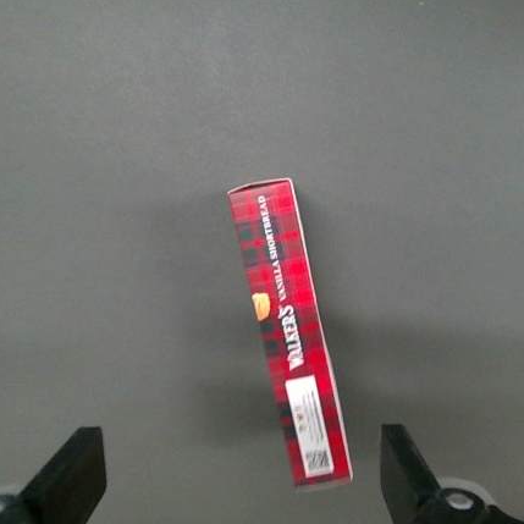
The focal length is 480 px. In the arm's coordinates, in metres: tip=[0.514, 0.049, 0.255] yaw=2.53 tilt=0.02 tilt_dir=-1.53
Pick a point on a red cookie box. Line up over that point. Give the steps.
Red cookie box: pixel (288, 334)
Spot straight below the gripper: (256, 322)
Gap right in the picture ≈ 0.021 m
Gap up in the picture ≈ -0.007 m
Picture right, in the arm's axes = (cos(yaw), sin(yaw)) = (cos(2.53), sin(2.53)) = (-0.819, 0.574)
Picture up, in the arm's axes = (-sin(yaw), cos(yaw)) = (-0.574, -0.819)
Move = gap right × picture right + gap up × picture up = 0.021 × (-0.819, 0.574) + (-0.007) × (-0.574, -0.819) = (-0.013, 0.018) m
Target = tip + move = (0.514, 0.049) + (-0.013, 0.018) = (0.501, 0.067) m
Length of the move = √((-0.013)² + 0.018²) = 0.022 m
Lined up to begin with (within 0.02 m)? 0.022 ≥ 0.02, so no
